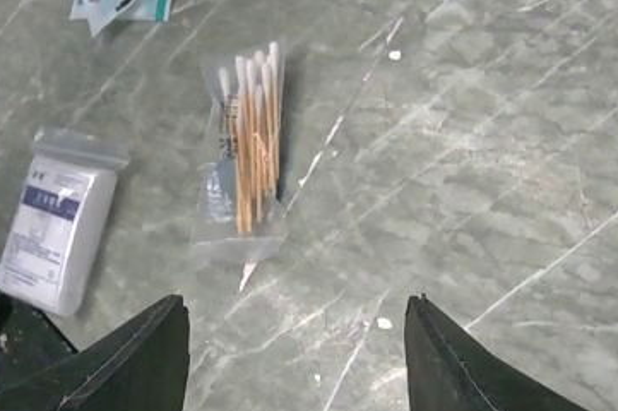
- Along whichever side is longest, how long is the white gauze packet? Answer in a sentence.
- It measures roughly 4.7 inches.
